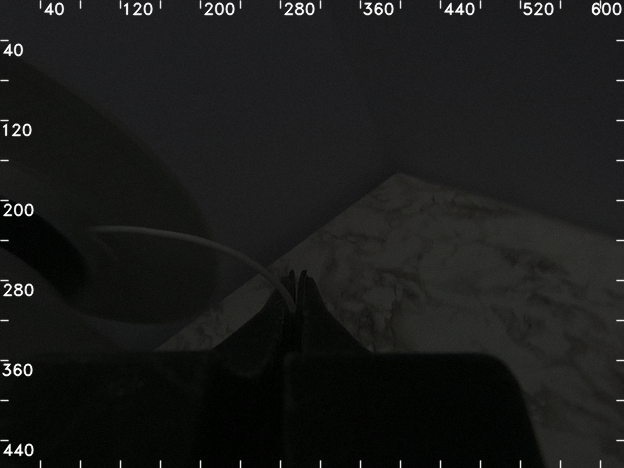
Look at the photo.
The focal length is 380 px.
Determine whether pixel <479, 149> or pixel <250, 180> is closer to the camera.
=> pixel <479, 149>
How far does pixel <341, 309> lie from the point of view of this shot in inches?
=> 23.6 inches
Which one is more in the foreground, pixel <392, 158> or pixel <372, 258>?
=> pixel <372, 258>
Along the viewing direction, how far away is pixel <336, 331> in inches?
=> 3.6 inches
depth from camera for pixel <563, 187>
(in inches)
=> 20.0 inches
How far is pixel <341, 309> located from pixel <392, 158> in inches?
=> 16.0 inches
